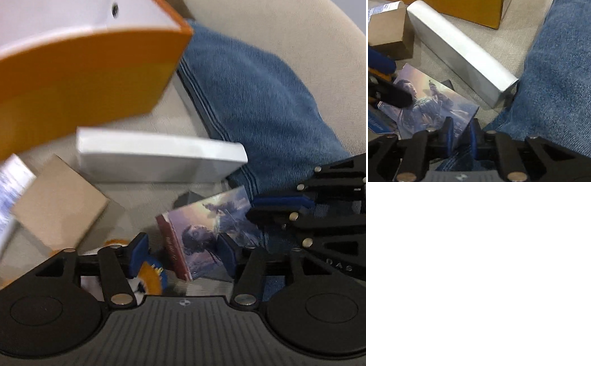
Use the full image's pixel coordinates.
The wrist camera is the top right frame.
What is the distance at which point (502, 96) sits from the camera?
0.191 m

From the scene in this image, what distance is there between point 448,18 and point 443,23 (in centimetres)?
8.6

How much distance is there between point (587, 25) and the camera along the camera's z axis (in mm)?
166

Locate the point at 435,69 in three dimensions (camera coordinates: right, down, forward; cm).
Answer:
(-5.7, -2.7, 23.9)

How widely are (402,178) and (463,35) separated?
15.9 cm

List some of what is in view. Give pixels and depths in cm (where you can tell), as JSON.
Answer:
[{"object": "silver box", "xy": [463, 56], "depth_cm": 18.0}, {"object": "illustrated book", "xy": [430, 107]}, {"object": "brown cardboard box", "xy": [387, 30], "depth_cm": 20.8}]

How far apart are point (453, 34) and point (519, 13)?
5.67 inches

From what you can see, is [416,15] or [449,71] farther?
[449,71]

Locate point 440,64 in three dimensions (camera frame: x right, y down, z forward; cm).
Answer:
(-5.2, -3.5, 24.1)

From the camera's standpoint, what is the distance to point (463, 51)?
0.181 meters

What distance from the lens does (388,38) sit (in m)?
0.204

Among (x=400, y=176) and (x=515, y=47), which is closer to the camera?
(x=400, y=176)

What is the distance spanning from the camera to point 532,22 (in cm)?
27.0

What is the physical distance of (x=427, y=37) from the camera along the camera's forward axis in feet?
0.703

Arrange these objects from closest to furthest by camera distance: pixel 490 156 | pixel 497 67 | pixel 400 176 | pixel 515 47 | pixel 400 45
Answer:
pixel 400 176 < pixel 490 156 < pixel 497 67 < pixel 400 45 < pixel 515 47

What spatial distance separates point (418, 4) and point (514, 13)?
15.1cm

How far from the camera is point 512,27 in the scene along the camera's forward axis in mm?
265

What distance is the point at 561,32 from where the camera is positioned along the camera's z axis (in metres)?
0.163
